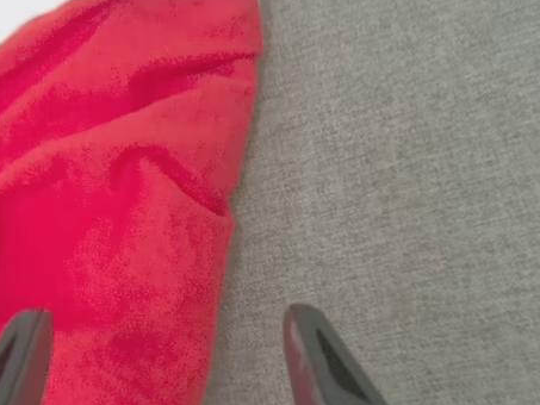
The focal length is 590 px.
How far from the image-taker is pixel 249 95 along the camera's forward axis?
158 mm

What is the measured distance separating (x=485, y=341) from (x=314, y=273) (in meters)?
0.040

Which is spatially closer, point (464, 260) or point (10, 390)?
point (10, 390)

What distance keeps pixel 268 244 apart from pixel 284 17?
0.063 metres

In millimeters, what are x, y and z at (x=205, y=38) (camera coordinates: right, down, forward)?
(-17, -42, 160)

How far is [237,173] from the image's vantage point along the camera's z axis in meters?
0.151

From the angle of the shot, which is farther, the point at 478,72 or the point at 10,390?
the point at 478,72

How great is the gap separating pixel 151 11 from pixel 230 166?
0.047 meters

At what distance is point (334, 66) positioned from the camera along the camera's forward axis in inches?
6.30

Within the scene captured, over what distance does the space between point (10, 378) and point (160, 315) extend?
2.12 inches

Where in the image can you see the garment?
(19, 193)

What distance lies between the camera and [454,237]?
0.461ft

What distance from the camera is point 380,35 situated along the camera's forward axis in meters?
0.162

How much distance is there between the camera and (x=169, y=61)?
0.512ft

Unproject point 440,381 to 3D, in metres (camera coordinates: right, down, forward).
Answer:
(0.038, 0.040, 0.130)

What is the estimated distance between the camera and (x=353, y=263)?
140 mm

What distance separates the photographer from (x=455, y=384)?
12.9 cm

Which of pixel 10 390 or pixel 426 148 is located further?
pixel 426 148
